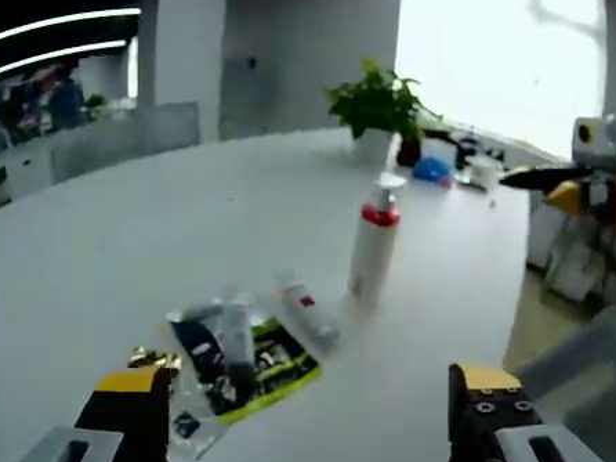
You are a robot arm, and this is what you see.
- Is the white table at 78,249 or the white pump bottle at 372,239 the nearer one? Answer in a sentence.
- When the white table at 78,249 and the white pump bottle at 372,239 are compared by distance to the camera, the closer is the white pump bottle.
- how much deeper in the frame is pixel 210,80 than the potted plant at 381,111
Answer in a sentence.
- The depth of pixel 210,80 exceeds that of the potted plant at 381,111 by 160.3 centimetres.
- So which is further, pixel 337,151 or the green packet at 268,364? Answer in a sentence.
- Of pixel 337,151 and the green packet at 268,364, the more distant from the viewpoint is pixel 337,151.
